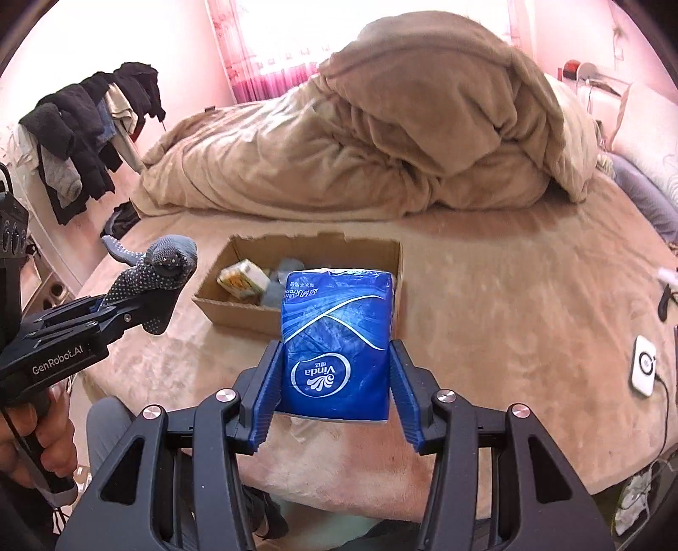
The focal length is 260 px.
The gloves at (161,271) appears at a camera distance of 12.6 centimeters.
Of the two, the open cardboard box at (237,314) and the blue Vinda tissue pack at (339,343), the one nearest the camera is the blue Vinda tissue pack.
Ranking point (388,162) and the yellow-green carton at (244,278) by depth, the farther comes out as point (388,162).
The actual distance between the open cardboard box at (237,314) and the gloves at (161,271) is close to 17.9 centimeters.
In this photo, of point (197,386) and point (161,116), the more distant one is point (161,116).
